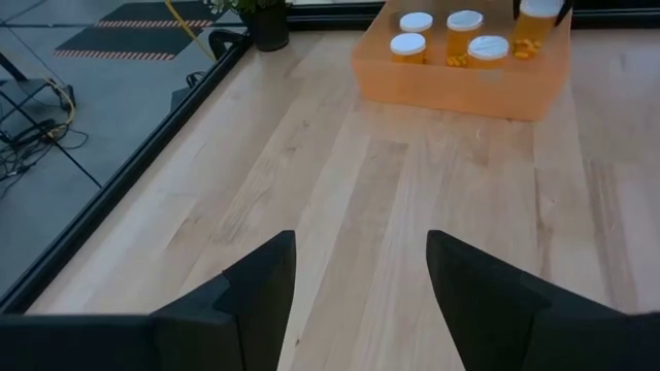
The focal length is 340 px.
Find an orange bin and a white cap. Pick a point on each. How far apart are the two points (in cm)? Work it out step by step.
Orange bin: at (512, 92), depth: about 38.1 cm
White cap: at (466, 20), depth: about 44.8 cm
Offset in the image plane: about 12.0 cm
Depth offset = 44.8 - 38.1 = 6.7 cm
Straight-line distance = sqrt(offset in the image plane^2 + depth offset^2) = sqrt(12.0^2 + 6.7^2) = 13.7 cm
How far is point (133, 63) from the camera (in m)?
2.575
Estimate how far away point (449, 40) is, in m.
0.461
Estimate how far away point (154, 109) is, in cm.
211.2
